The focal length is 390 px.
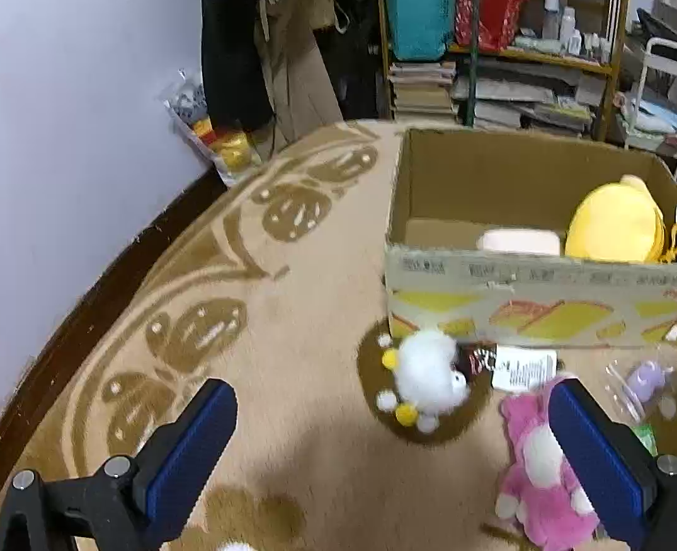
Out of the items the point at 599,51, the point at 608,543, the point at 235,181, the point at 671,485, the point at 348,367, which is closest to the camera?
the point at 671,485

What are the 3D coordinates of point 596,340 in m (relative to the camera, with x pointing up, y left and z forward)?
(-0.054, -0.206, 0.260)

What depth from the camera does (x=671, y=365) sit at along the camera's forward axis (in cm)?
24.0

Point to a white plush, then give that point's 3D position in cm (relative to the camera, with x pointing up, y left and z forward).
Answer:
[431,372], at (-6.5, -6.1, 24.9)

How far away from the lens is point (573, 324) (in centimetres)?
24.9

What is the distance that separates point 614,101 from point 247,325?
3.610 feet

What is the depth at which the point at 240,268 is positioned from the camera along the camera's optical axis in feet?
1.35

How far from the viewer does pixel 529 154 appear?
30.1cm

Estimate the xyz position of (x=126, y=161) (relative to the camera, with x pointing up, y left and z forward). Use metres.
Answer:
(0.334, 0.650, 1.016)

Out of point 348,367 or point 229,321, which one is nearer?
point 348,367

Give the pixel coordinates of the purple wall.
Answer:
[21,114]

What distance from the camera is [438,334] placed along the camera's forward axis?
26.8 cm

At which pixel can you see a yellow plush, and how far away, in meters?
(613,227), 0.228 meters

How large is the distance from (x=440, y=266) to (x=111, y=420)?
31.9 cm

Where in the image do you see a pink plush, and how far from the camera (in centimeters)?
[544, 476], 18.4 centimeters

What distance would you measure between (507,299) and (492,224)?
0.501 ft

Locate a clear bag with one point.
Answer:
[645, 382]

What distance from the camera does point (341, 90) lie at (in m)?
1.12

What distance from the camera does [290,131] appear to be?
3.875 feet

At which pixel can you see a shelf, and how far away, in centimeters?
(556, 59), 82.9 centimeters

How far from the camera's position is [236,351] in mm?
331

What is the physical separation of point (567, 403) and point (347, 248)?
0.32 meters

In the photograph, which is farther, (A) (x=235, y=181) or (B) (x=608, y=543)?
(A) (x=235, y=181)
